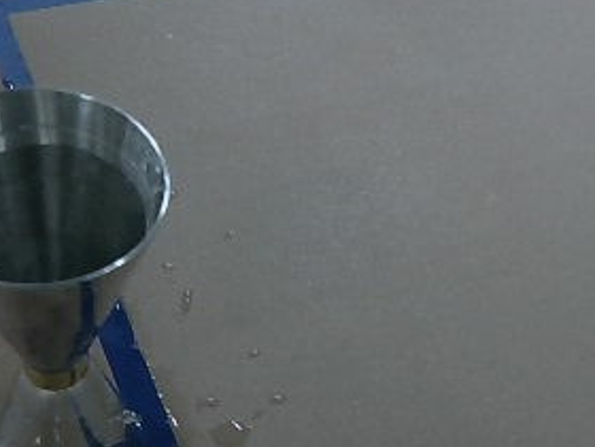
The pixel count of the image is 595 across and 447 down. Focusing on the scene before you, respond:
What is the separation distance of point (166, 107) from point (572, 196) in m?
0.152

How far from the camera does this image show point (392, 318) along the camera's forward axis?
0.318 metres

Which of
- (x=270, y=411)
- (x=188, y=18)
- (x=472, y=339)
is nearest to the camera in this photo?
(x=270, y=411)

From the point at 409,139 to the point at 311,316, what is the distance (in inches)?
3.52

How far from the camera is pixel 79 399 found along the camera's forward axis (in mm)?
246

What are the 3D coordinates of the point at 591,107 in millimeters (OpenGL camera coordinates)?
(118, 47, -393)

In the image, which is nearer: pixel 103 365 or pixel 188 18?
pixel 103 365

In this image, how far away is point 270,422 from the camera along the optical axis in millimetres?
290

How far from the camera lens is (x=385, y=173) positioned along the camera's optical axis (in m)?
0.356

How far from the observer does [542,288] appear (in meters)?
0.334

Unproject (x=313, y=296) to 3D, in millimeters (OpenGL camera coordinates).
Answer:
(5, -24, -319)

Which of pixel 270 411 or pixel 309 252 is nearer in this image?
pixel 270 411

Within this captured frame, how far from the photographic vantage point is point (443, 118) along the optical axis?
1.239 ft

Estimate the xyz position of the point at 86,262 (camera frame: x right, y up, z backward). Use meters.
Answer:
(-0.045, -0.009, -0.215)

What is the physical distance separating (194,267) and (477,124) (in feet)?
0.420

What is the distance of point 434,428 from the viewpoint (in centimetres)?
29.5

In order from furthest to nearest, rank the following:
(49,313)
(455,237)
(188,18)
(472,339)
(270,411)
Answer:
(188,18) > (455,237) > (472,339) > (270,411) > (49,313)

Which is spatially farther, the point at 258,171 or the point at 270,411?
the point at 258,171

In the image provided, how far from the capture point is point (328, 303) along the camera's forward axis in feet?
1.044

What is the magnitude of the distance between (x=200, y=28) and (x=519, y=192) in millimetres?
137

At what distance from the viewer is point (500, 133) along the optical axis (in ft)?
1.238

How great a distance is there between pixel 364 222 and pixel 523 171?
69mm
